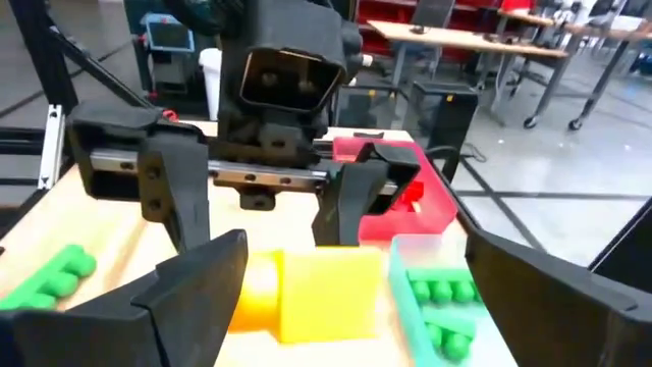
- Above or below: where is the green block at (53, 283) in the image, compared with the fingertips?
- Below.
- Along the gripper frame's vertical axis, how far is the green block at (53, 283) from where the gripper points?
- Down 188 mm.
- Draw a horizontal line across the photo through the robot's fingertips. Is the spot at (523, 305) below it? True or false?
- True.
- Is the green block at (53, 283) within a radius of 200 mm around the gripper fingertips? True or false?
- False.
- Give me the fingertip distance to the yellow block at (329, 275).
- 18 mm.
